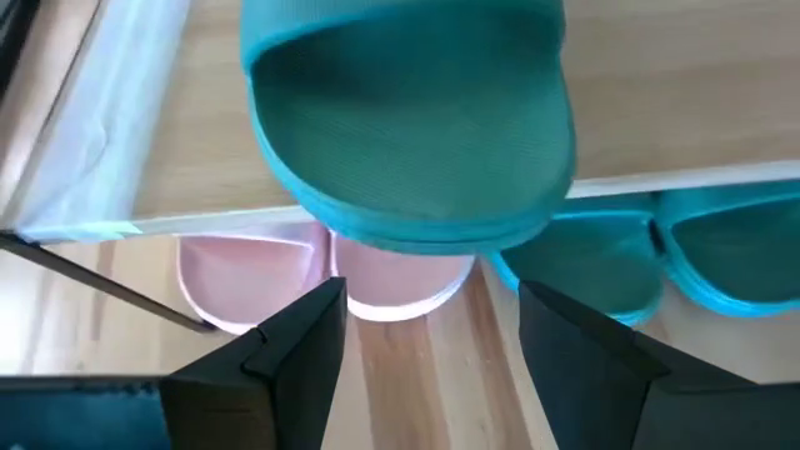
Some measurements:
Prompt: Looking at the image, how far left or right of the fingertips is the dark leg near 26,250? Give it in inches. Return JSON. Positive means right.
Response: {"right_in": -5.8}

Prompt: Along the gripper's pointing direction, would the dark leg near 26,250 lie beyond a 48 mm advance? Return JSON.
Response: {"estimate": false}

